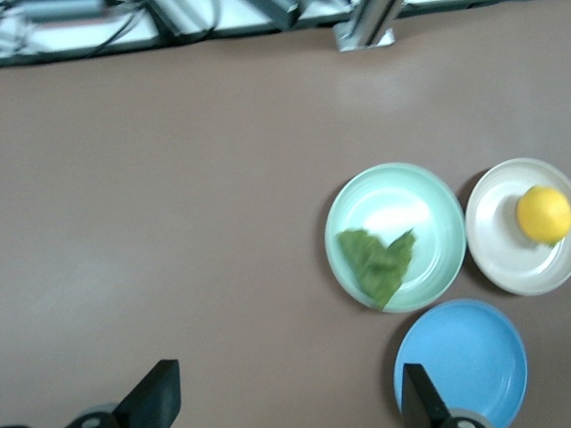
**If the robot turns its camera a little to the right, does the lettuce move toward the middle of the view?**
yes

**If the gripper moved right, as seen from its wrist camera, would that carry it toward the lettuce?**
yes

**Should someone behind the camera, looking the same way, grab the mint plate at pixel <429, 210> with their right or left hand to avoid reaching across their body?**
right

